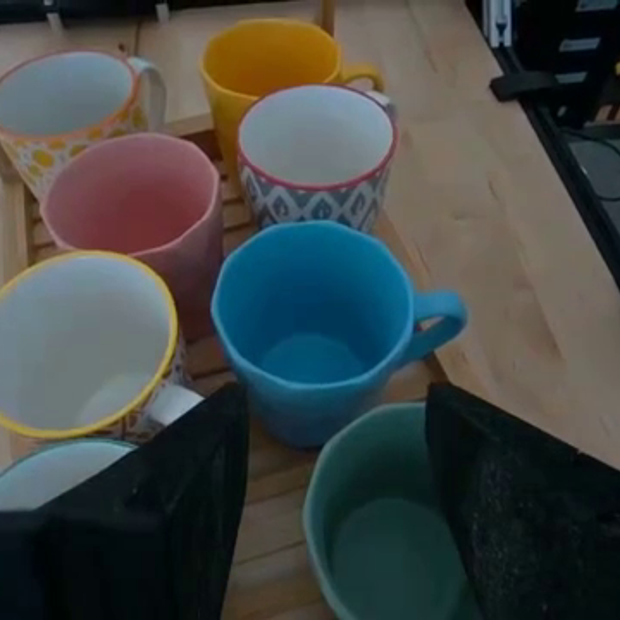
> Looking through the wrist camera, do I go up or down to face the green mug at (x=388, y=515) head-on?
down
> By how much, and which way, is the green mug at (x=388, y=515) off to the side of the gripper?
right by 1.4 in
> If we only count the gripper's forward direction, how far is the green mug at (x=388, y=515) from the fingertips?
5.2 in
